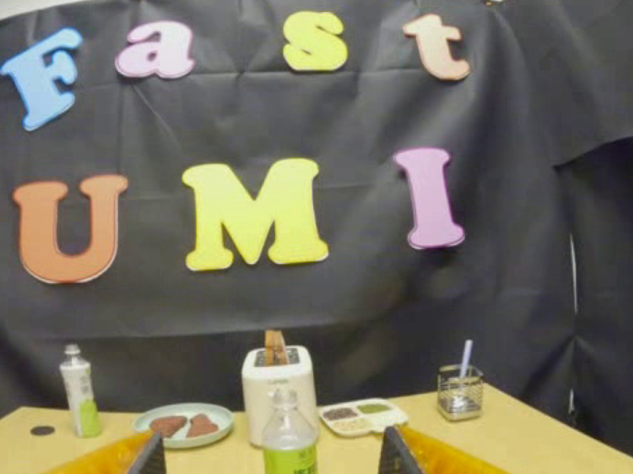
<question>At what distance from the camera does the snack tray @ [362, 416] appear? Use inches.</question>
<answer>Depth: 30.1 in.</answer>
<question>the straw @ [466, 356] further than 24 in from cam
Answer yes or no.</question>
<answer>Yes.</answer>
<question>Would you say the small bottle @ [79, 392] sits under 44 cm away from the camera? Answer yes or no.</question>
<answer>No.</answer>
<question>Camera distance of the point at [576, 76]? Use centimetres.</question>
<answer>96.8 cm, roughly.</answer>
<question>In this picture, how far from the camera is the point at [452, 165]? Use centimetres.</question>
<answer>110.6 cm, roughly.</answer>
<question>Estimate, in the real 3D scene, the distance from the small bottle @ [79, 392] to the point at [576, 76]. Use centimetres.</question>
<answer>approx 146.8 cm</answer>
